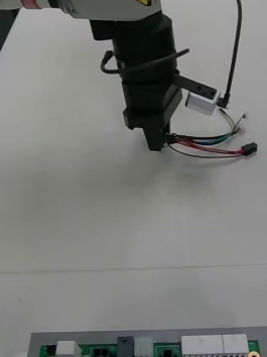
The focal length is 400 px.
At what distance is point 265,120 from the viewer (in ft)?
2.198

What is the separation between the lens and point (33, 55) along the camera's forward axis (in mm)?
888

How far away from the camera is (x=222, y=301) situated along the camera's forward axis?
486mm

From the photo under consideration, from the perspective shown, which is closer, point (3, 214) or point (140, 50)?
point (140, 50)

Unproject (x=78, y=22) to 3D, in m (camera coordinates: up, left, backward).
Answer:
(0.393, 0.140, -0.964)

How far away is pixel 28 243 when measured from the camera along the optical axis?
1.872 ft

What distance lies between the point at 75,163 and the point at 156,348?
0.387 metres

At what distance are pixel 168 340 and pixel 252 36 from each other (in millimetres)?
718

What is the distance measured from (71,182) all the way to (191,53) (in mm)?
399

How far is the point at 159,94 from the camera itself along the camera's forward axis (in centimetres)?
53.3

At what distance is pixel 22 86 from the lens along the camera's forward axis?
81.6 centimetres

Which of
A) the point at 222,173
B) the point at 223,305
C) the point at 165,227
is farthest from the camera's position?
the point at 222,173

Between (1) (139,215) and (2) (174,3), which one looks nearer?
(1) (139,215)

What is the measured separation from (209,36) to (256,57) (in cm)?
13.1

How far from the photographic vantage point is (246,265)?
1.673 ft

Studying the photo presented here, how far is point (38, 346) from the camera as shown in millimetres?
336

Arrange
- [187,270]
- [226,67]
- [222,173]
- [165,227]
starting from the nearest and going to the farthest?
[187,270], [165,227], [222,173], [226,67]

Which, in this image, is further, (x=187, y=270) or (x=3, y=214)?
(x=3, y=214)

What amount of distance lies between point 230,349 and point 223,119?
445 millimetres

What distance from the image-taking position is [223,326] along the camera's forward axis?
46.8 cm

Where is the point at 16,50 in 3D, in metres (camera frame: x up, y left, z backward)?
(0.300, 0.276, -0.910)

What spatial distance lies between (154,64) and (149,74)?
0.017 metres

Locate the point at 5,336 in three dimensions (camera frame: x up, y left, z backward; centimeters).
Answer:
(-18.4, 15.1, -49.2)
